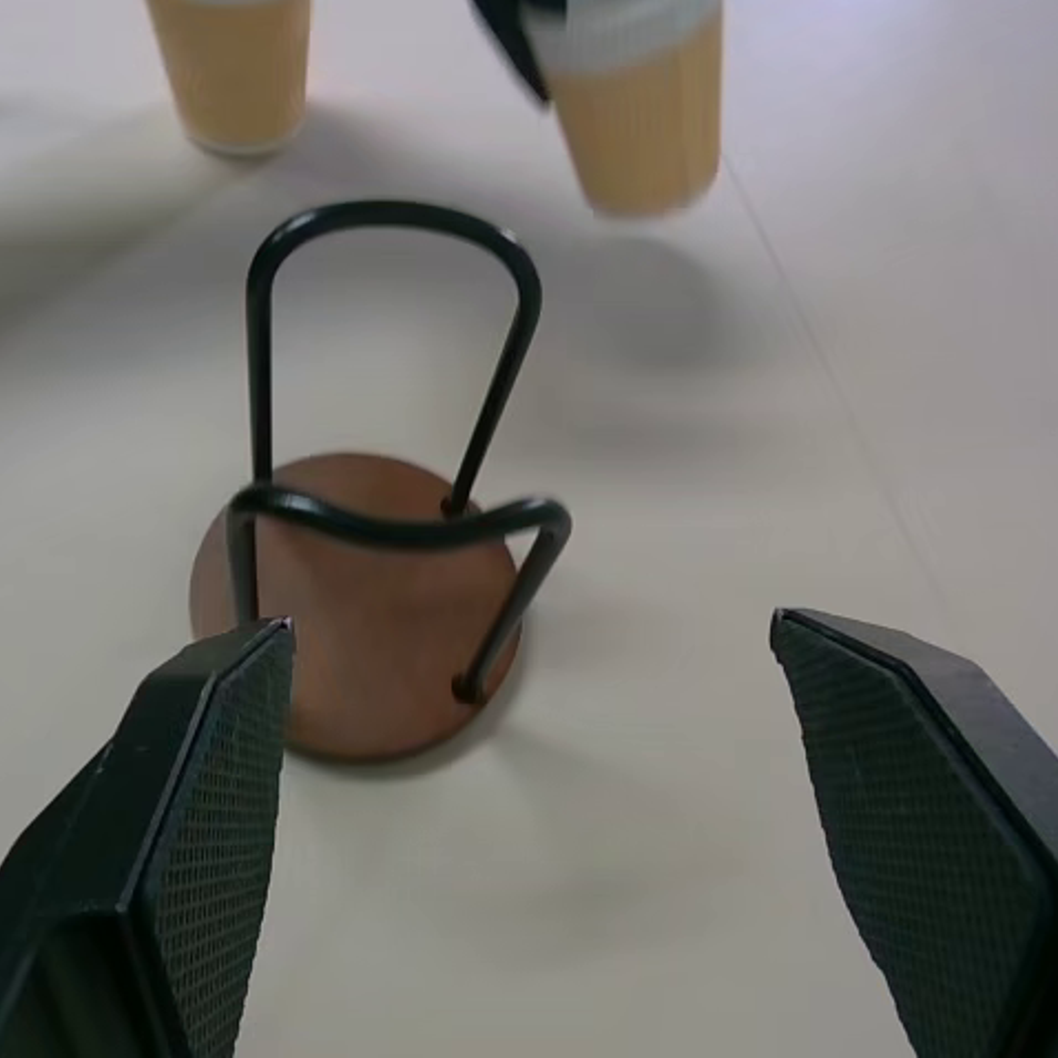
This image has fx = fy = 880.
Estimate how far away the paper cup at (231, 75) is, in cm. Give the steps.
Real size ≈ 5.3 cm
Edges: (169, 75), (306, 75)
Size in the image = 306 - 169 = 137 px
Distance from the camera = focal length × real size / size in the image = 880 × 5.3 / 137 = 34.0 cm
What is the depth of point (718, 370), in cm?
36.4
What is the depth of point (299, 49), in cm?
32.8
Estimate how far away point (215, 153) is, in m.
0.36
